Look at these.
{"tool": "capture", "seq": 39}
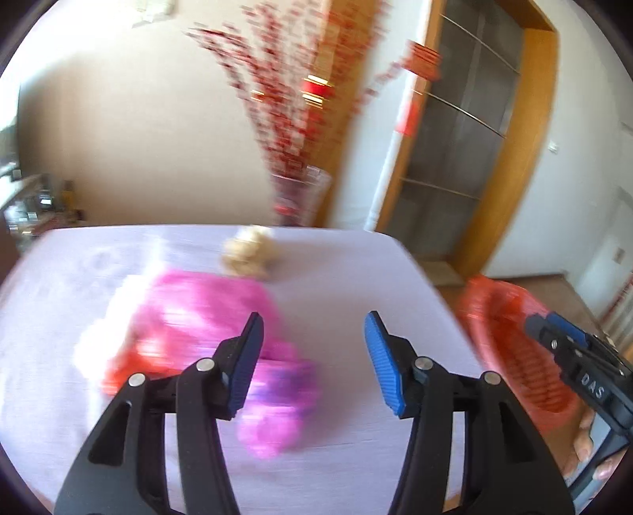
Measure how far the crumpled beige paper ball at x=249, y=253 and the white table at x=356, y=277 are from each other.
5.6in.

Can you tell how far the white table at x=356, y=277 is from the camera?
12.5in.

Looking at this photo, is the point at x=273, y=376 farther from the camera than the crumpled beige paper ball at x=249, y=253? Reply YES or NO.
NO.

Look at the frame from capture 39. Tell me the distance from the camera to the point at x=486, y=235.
53.4in.

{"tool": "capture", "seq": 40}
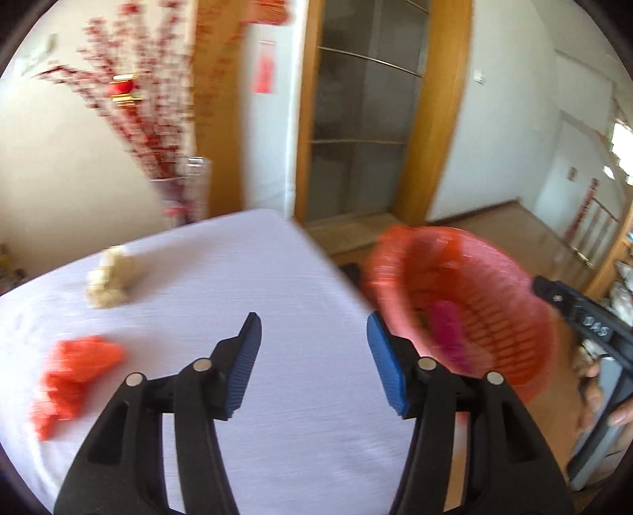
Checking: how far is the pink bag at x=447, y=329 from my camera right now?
13.4in.

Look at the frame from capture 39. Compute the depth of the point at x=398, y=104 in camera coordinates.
28.3in.

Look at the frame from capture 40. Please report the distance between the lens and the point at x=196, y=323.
7.9in.

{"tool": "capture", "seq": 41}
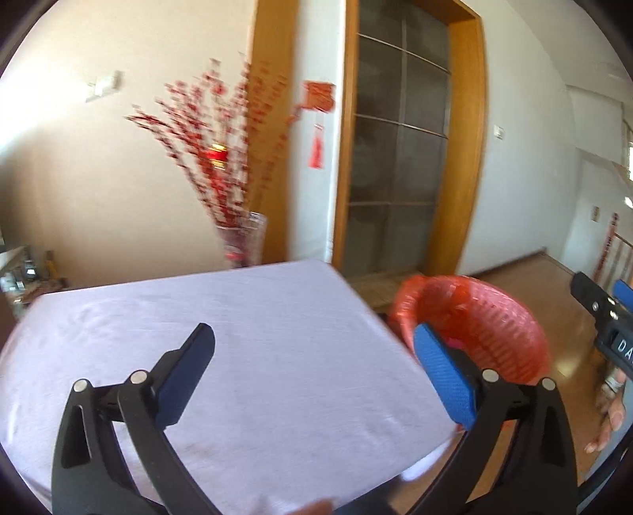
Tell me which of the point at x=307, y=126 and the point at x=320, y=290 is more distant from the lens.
The point at x=307, y=126.

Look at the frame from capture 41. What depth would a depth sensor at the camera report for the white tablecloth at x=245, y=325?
12.3in.

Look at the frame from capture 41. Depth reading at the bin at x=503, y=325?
14.5in.

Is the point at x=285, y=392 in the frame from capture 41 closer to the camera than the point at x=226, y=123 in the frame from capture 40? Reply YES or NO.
YES.

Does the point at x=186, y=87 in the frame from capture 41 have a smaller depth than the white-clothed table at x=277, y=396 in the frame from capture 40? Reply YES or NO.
NO.

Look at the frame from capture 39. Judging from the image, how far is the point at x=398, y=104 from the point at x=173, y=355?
37.2in.

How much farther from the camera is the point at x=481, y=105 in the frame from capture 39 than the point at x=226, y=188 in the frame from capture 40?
7.1in.

